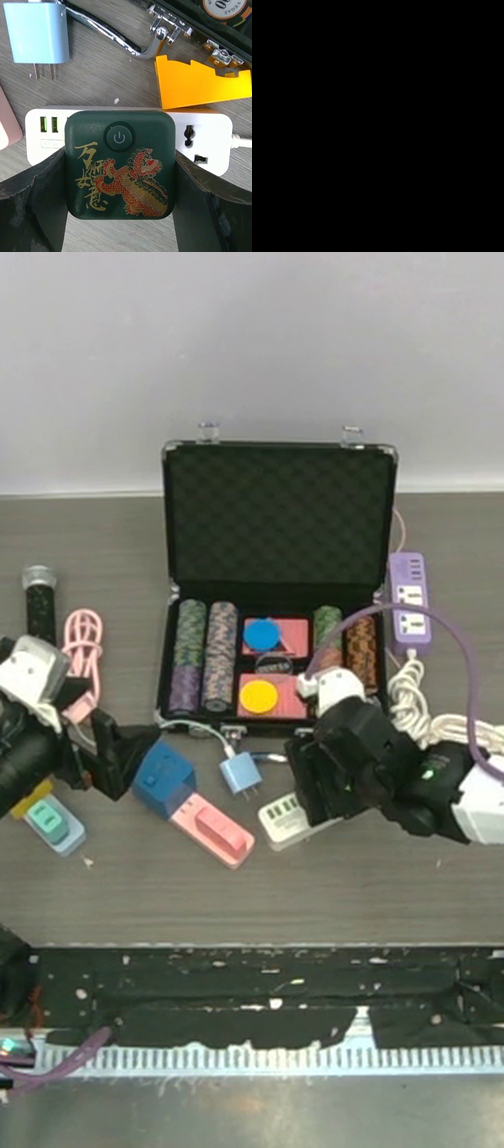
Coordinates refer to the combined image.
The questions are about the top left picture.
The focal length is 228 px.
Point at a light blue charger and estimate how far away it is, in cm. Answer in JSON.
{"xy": [37, 31], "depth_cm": 16.4}
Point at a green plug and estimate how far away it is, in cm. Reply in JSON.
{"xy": [119, 163], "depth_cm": 11.0}
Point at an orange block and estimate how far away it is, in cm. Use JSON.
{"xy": [201, 81], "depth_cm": 16.0}
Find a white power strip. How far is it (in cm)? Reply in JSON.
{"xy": [203, 140], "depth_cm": 17.0}
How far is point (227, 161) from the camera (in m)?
0.17
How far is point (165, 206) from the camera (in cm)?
11.2
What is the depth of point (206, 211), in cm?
7.6
